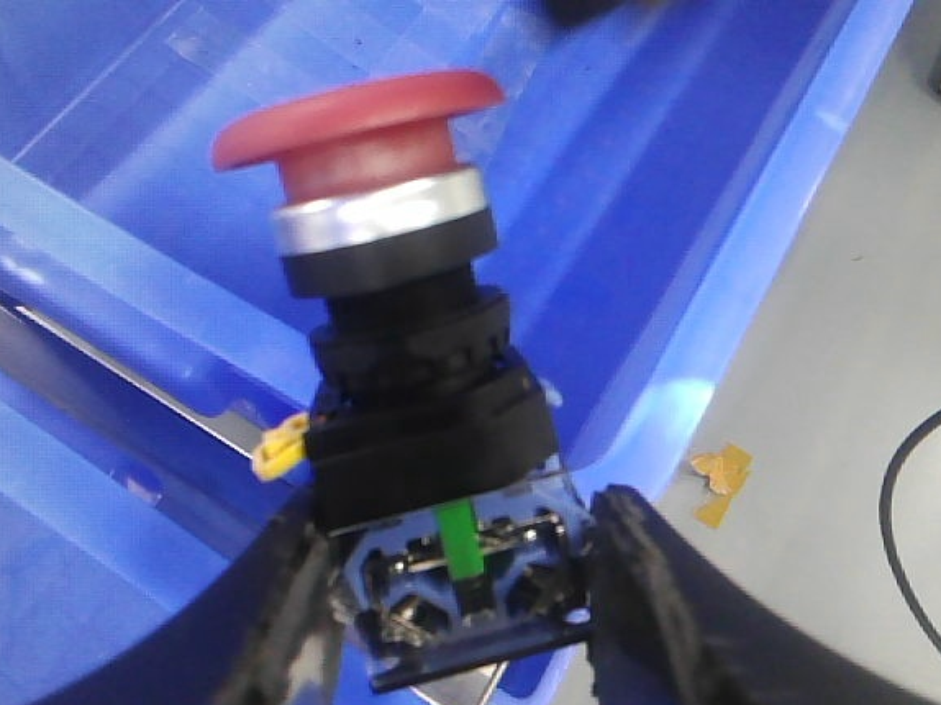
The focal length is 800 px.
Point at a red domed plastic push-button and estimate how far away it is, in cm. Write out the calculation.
Pixel: (376, 135)
Edge pixels: (347, 87), (372, 189)
Span in pixels = sqrt((372 - 347)^2 + (189 - 87)^2) = 105 px
Actual span: about 1.2 cm
Distance from the camera = focal length * actual span / span in pixels = 800 * 1.2 / 105 = 9.1 cm
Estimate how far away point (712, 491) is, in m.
1.179
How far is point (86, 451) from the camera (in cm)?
18.2
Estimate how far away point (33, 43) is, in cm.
35.9
